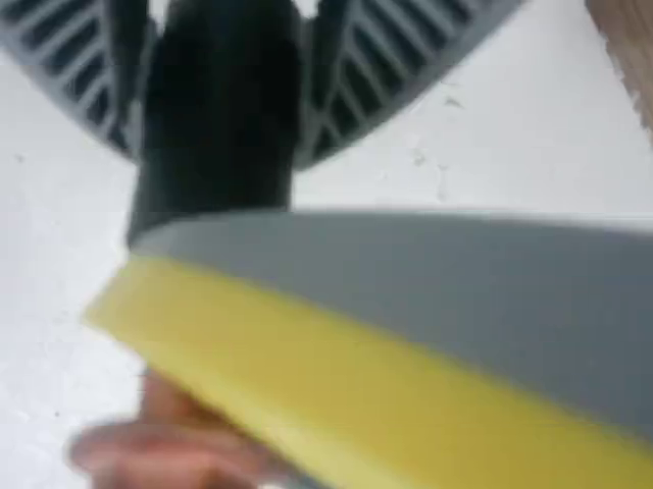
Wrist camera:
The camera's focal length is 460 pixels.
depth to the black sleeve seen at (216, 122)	7.6 cm.
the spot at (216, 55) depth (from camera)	7.8 cm.
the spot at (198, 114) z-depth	7.6 cm.
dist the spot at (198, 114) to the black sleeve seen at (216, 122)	0.3 cm.
